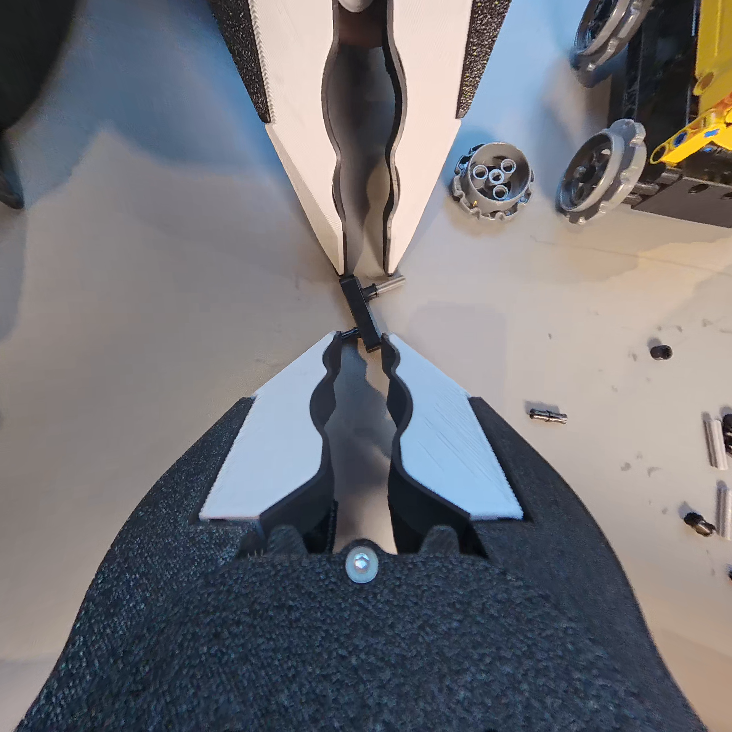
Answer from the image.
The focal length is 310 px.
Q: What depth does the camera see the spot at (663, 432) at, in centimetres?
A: 15 centimetres
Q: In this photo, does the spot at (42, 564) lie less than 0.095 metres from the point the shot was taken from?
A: nope
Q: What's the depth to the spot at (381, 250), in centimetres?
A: 16 centimetres
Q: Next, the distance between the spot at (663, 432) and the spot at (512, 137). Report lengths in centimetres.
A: 17 centimetres
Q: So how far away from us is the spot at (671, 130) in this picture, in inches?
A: 5 inches
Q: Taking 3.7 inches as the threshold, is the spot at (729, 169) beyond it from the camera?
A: yep
